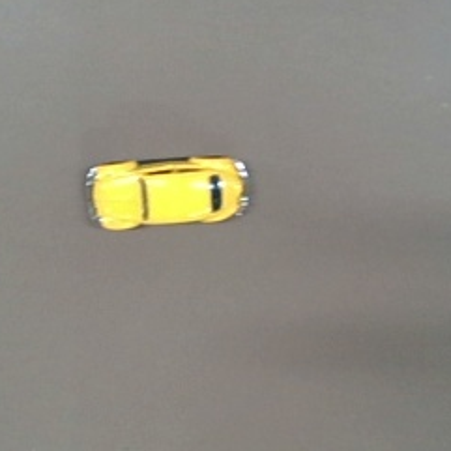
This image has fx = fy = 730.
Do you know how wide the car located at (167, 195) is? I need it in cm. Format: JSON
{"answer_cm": 4.6}
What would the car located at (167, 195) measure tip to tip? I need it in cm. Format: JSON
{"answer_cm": 11.3}
